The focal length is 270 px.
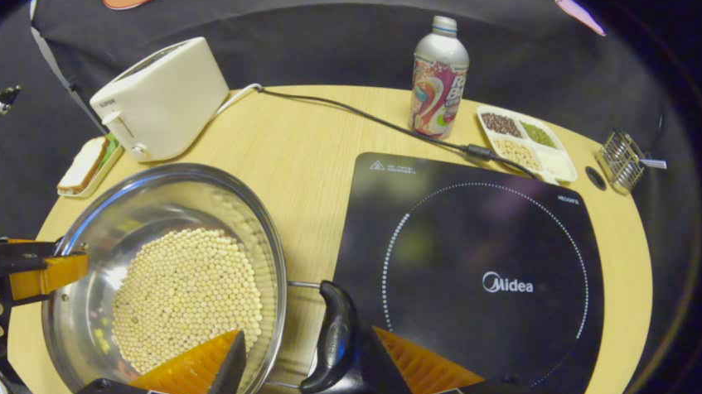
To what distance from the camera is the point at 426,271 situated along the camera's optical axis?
18.7 cm

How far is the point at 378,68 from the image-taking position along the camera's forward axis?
48.6 centimetres

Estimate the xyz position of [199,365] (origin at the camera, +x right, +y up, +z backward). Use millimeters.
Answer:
(-62, -81, -78)

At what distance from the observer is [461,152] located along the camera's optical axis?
1.128ft

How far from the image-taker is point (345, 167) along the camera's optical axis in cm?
32.1

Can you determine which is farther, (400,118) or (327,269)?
(400,118)

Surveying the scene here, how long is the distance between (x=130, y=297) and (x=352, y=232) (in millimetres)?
229

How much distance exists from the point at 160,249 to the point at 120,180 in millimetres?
245

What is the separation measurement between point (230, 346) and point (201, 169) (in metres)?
0.150

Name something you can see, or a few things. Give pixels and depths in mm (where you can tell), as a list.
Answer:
- divided dish (525, 142)
- black induction cooktop (480, 260): 189 mm
- printed bottle (438, 78): 280 mm

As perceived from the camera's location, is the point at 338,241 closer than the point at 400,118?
Yes

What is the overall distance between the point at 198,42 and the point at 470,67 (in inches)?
19.77

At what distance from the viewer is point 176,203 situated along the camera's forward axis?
20.9 centimetres

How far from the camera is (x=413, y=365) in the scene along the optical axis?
92 mm

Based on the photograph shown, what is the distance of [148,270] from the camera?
0.195m

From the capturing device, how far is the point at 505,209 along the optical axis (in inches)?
8.65

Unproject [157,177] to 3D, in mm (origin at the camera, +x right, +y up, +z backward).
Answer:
(-165, 26, -188)

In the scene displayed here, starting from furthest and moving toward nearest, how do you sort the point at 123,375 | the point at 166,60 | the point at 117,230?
the point at 166,60 > the point at 117,230 > the point at 123,375
